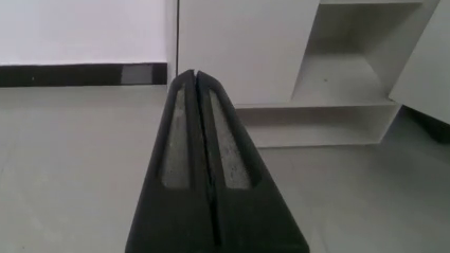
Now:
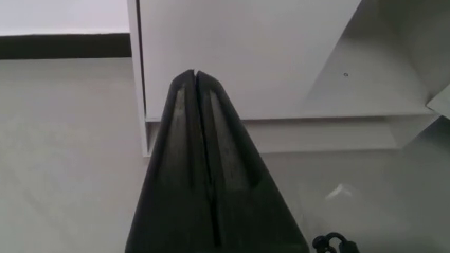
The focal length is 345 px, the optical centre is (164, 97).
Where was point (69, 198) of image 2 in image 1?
[114, 178]
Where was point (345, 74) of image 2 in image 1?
[324, 78]
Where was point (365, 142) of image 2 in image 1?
[349, 137]
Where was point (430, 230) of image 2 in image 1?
[409, 199]
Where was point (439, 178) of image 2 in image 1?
[413, 163]
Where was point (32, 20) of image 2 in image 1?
[85, 51]
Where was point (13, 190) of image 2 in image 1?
[69, 172]
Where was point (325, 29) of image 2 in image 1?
[299, 26]
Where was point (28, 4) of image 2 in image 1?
[84, 38]
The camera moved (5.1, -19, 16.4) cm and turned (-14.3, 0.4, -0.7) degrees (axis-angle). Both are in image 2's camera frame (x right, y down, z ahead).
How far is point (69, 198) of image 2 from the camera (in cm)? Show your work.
In image 1: (114, 178)
Lens distortion: small
Corrected for the turn = (114, 178) rotated by (14.3, -0.4, 0.7) degrees = (112, 90)
Disparity in y = 90 − 198 = -108 px
Pixels from centre = 90 − 97 = -7 px
Depth = (focal length × move down − pixels from centre × move ahead) / disparity = (345 × (-19) − (-7) × 16.4) / (-108) = (-6555 − (-114.8)) / (-108) = -6440.2 / (-108) = 59.6 cm
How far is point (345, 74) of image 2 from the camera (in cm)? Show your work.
In image 1: (324, 78)
Lens distortion: small
Corrected for the turn = (324, 78) rotated by (14.3, -0.4, 0.7) degrees = (329, -9)
Disparity in y = -9 − 74 = -83 px
Pixels from centre = -9 − 97 = -106 px
Depth = (focal length × move down − pixels from centre × move ahead) / disparity = (345 × (-19) − (-106) × 16.4) / (-83) = (-6555 − (-1738.4)) / (-83) = -4816.6 / (-83) = 58.0 cm
